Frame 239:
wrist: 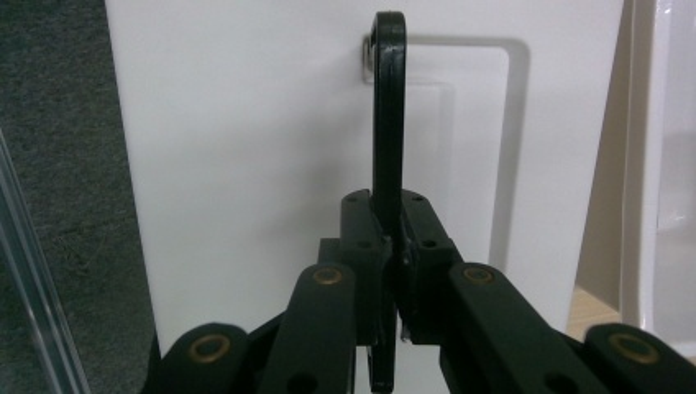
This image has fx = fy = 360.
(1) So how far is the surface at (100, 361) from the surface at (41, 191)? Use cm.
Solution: 47.8 cm.
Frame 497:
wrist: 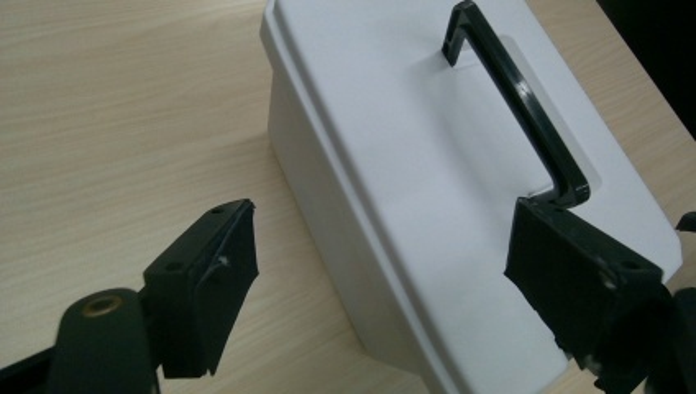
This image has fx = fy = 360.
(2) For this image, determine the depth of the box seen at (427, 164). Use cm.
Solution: 17.4 cm.
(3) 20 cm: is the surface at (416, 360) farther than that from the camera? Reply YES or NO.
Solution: NO.
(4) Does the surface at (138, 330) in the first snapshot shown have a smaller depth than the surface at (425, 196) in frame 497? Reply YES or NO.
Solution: NO.
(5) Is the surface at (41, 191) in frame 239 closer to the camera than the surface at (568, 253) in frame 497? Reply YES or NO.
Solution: NO.
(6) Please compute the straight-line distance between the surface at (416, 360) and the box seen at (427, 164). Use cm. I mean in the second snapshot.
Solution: 9.2 cm.
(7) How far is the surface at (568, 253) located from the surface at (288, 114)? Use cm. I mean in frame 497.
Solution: 18.8 cm.
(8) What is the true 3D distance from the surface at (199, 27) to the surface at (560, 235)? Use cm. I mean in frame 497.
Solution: 34.1 cm.
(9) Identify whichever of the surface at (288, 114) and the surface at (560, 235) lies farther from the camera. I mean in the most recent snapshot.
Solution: The surface at (288, 114).
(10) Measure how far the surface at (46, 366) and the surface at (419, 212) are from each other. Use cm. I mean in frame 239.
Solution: 121.7 cm.
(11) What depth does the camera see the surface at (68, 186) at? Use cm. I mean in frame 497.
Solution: 24.9 cm.
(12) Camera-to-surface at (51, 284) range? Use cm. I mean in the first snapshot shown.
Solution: 89.1 cm.
